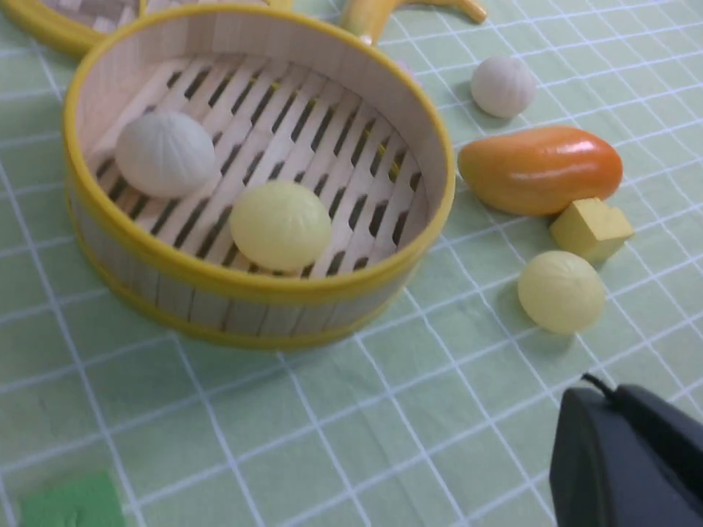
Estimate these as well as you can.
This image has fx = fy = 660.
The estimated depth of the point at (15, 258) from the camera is 35.3 centimetres.
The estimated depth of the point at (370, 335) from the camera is 39.2 centimetres.
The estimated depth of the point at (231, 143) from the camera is 40.5 centimetres.
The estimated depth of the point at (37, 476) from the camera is 29.5 centimetres.
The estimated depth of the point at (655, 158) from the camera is 60.1 centimetres.
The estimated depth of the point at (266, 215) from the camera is 34.5 centimetres.
